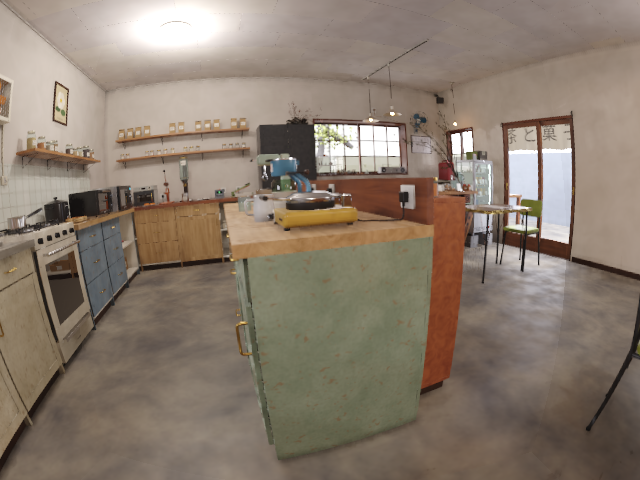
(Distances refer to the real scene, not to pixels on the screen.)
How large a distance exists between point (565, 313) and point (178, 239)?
429.7 cm

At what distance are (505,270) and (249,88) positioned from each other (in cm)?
429.6

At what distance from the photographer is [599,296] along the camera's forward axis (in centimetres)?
205.5

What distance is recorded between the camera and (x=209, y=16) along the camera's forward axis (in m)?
2.308

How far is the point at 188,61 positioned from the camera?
10.844 ft

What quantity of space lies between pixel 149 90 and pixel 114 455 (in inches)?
181.46

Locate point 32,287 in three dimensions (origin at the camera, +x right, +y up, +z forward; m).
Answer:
(-1.602, -0.265, 1.212)

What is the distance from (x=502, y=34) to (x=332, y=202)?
129.86 inches

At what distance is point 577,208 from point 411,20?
2987 mm

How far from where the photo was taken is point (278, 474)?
927 mm

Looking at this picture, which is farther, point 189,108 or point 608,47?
point 189,108

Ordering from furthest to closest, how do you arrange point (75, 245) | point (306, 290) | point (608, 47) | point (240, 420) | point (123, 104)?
point (123, 104) → point (608, 47) → point (75, 245) → point (240, 420) → point (306, 290)

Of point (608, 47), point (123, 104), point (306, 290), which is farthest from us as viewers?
point (123, 104)

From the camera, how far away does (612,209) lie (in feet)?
8.217

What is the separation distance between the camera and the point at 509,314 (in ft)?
6.772

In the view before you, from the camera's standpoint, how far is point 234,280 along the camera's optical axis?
331.3 cm

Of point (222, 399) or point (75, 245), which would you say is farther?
point (75, 245)

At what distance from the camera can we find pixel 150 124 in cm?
393.7

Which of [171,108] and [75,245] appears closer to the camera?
[75,245]

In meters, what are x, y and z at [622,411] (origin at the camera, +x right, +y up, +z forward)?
(1.437, -0.815, 0.821)

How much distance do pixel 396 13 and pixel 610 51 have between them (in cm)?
264.6

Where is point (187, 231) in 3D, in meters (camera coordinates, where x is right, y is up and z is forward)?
(-1.725, 0.111, 3.833)

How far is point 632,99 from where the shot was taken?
76.94 inches
